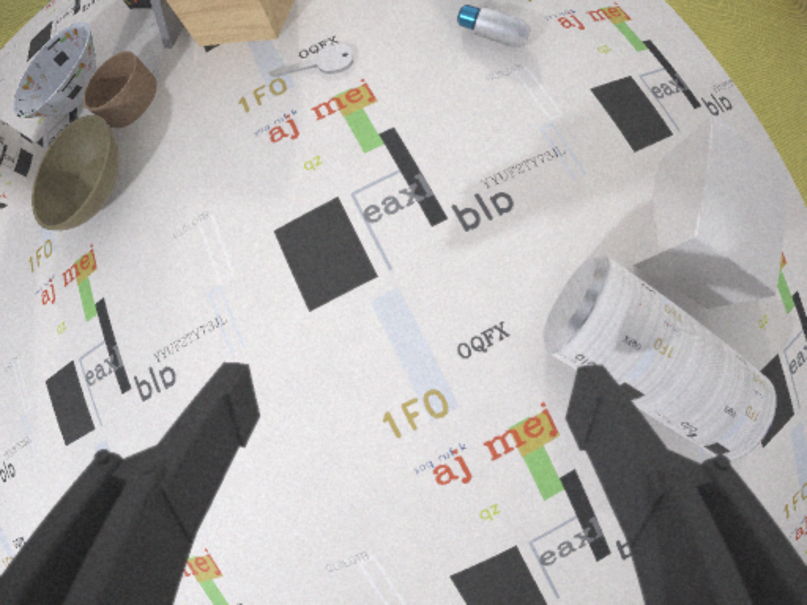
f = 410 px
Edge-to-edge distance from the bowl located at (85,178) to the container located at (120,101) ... 0.5 cm
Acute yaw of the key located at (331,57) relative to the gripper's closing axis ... 9 deg
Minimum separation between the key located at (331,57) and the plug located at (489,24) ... 7.2 cm
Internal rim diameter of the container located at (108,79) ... 4.9 cm
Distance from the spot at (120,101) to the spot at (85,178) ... 6.5 cm
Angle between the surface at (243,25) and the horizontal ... 90 deg
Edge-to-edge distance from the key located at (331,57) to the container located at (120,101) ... 9.8 cm
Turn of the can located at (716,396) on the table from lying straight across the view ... 31 deg
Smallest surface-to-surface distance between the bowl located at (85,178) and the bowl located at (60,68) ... 4.1 cm
